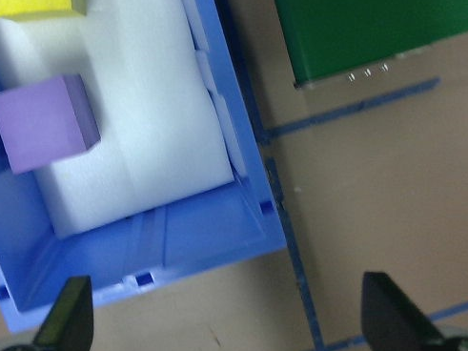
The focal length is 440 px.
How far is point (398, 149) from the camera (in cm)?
43.6
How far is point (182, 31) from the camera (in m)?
0.387
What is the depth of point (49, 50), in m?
0.386
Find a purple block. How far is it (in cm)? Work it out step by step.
Position in the image: (46, 121)
Endpoints: (1, 135), (90, 106)
Apparent span = √((90 − 1)² + (135 − 106)²) = 94 px
True span ≈ 7.5 cm
Distance = focal length × true span ÷ apparent span = 440 × 7.5 ÷ 94 = 35.1 cm
